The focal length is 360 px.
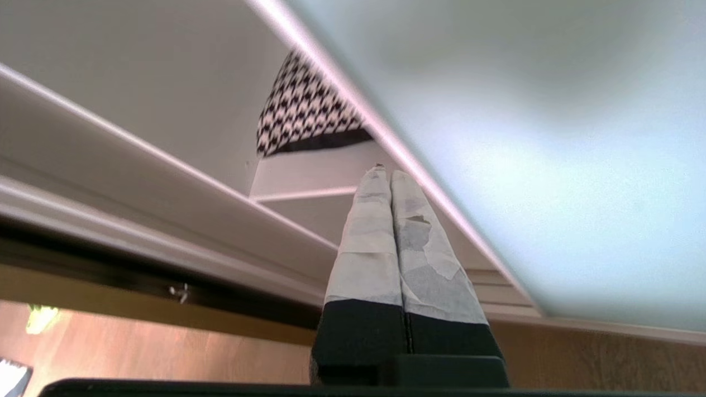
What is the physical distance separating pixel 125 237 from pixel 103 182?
0.104m

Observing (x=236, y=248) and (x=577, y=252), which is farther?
(x=236, y=248)

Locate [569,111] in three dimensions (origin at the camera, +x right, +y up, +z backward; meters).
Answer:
(0.110, 0.044, -0.182)

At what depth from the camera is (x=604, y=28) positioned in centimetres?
14.7

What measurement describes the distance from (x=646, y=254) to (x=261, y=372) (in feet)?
3.549

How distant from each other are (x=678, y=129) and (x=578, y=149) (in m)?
0.044

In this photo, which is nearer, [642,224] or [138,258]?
[642,224]

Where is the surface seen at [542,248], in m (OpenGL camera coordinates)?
(0.198, -0.053, -0.375)

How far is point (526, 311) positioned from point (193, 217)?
2.229 ft

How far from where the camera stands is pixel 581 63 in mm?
161

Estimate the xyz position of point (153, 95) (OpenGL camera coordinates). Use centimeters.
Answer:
(-27.5, 14.3, -49.8)

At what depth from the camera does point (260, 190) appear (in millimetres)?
631

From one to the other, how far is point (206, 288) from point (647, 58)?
2.661 ft

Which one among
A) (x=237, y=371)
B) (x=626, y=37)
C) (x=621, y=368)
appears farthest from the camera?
(x=237, y=371)

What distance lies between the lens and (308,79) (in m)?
0.460

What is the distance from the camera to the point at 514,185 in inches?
10.61

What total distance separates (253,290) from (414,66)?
2.556 feet

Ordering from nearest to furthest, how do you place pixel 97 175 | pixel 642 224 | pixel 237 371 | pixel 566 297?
pixel 642 224
pixel 97 175
pixel 566 297
pixel 237 371

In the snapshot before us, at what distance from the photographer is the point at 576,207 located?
0.912 ft

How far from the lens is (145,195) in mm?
507

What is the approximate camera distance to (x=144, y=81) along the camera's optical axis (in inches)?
19.20

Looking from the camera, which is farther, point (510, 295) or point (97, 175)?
point (510, 295)

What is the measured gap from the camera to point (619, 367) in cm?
69.2
